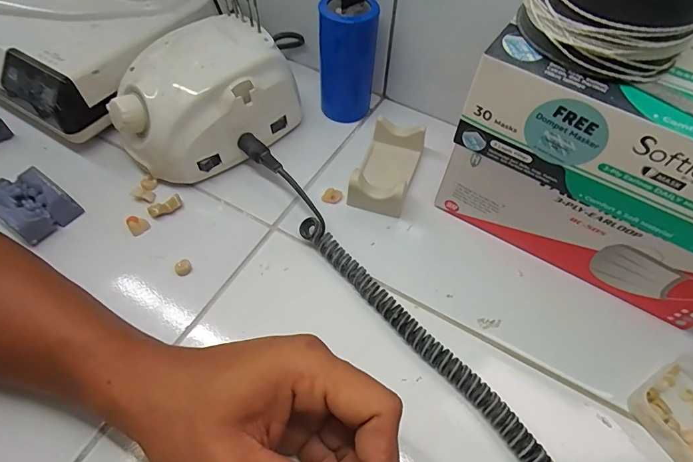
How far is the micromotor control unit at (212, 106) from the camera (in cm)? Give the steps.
Opposite edges: (119, 140), (285, 58)
Physical size ≈ 15.6 cm
Size in pixels = sqrt((285 - 119)^2 + (140 - 58)^2) = 185 px
Focal length ≈ 390 px
Distance = focal length * physical size / size in pixels = 390 * 15.6 / 185 = 32.9 cm
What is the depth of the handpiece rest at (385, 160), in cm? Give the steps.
Opposite edges: (399, 127), (370, 211)
Physical size ≈ 7.7 cm
Size in pixels = sqrt((399 - 370)^2 + (211 - 127)^2) = 89 px
Distance = focal length * physical size / size in pixels = 390 * 7.7 / 89 = 33.7 cm
